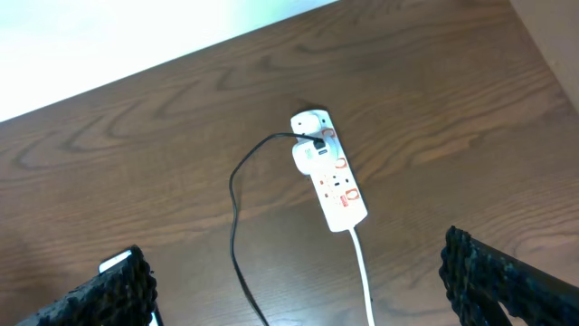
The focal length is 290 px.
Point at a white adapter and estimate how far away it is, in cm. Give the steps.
Location: (320, 158)
Opposite edges: (301, 112), (349, 229)
Apparent size = sqrt((349 - 301)^2 + (229 - 112)^2) = 126 px
Real size ≈ 20.6 cm
Distance from the camera = focal length * real size / apparent size = 290 * 20.6 / 126 = 47.4 cm
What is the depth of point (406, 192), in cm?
48.2
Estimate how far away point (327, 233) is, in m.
0.48
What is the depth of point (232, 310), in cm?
47.8
